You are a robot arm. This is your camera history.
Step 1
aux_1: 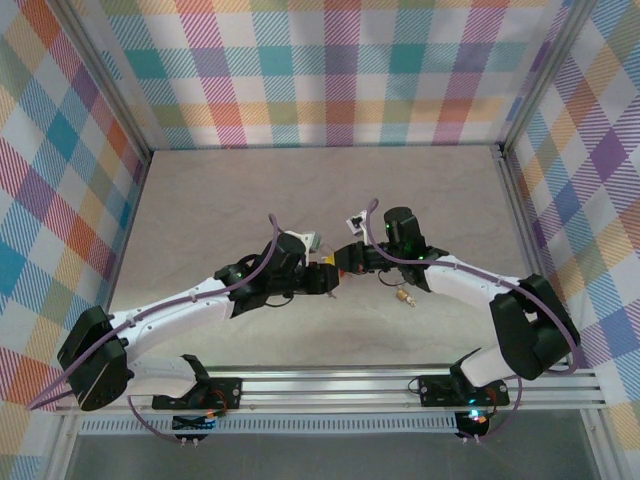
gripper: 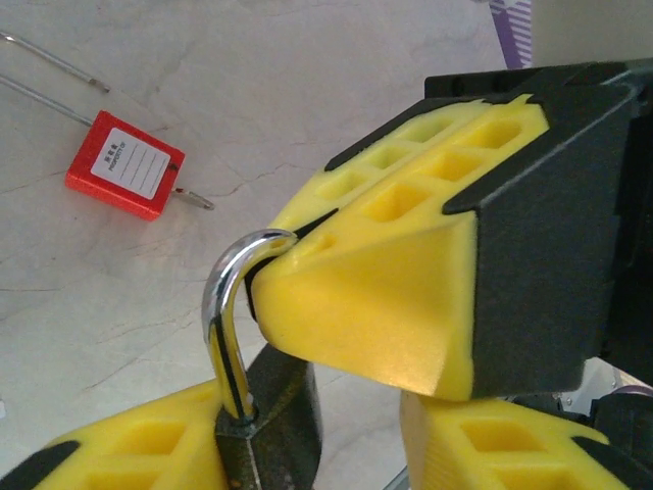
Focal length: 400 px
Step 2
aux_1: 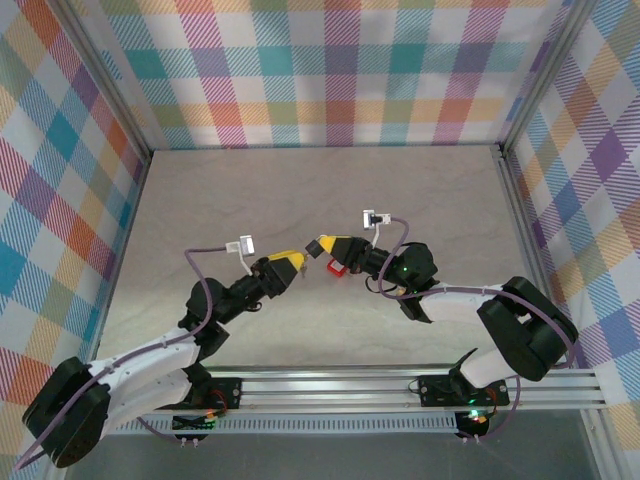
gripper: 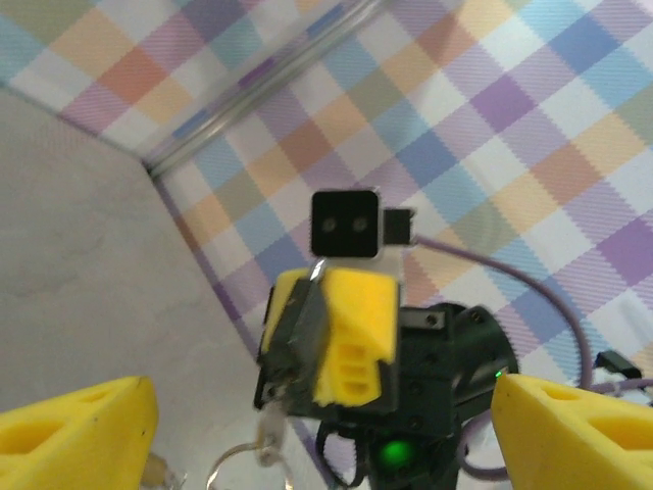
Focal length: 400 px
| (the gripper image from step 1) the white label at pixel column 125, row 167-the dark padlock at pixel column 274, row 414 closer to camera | the dark padlock |
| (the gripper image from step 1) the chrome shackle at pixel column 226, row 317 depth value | 6.3 cm |
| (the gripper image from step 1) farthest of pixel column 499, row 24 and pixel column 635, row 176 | pixel column 499, row 24 |
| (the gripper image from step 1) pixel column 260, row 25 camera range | 28.8 cm |
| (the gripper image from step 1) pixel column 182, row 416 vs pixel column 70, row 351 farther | pixel column 70, row 351 |
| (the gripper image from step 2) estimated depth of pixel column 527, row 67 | 76.2 cm |
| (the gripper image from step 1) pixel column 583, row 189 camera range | 6.5 cm |
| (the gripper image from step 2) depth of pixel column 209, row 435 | 46.8 cm |
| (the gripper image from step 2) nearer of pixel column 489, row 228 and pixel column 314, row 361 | pixel column 314, row 361 |
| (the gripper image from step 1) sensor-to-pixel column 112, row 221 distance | 20.9 cm |
